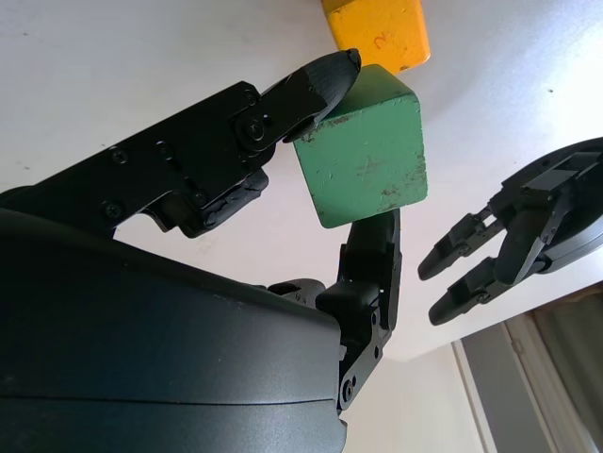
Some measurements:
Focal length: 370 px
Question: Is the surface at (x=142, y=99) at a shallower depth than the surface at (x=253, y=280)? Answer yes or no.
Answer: Yes.

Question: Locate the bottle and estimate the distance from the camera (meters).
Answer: The camera can't see the bottle from here.

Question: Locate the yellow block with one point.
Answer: (x=378, y=30)

